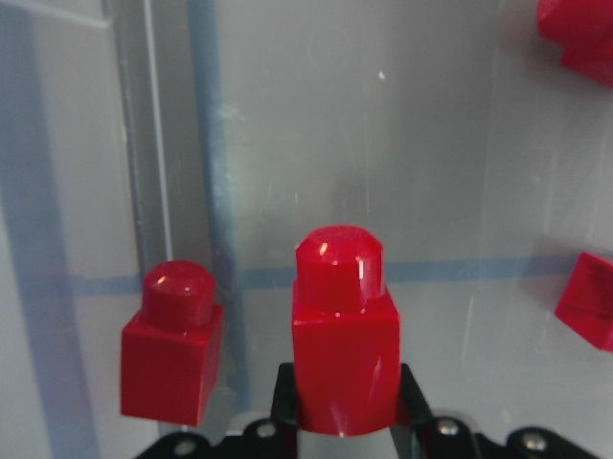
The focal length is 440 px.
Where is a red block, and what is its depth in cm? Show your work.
Position in the image: (170, 341)
Endpoints: (162, 421), (180, 261)
Span in pixels = √((180 − 162)² + (421 − 261)²) = 161 px
Actual span ≈ 5.9 cm
Depth = focal length × actual span / span in pixels = 440 × 5.9 / 161 = 16.1 cm
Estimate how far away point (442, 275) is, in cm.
19.5
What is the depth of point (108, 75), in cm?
16.5
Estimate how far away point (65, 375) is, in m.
0.200
